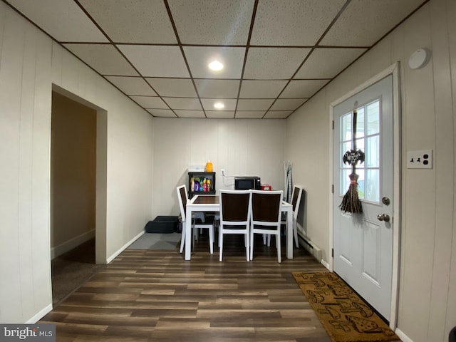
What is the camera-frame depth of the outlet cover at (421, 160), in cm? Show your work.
Edge pixels: (406, 159), (432, 159)
Actual span across the view ~ 17.9 cm
Span in the image = 432 - 406 = 26 px
Focal length ~ 190 px
Distance from the camera = focal length * actual span / span in the image = 190 * 17.9 / 26 = 130.8 cm
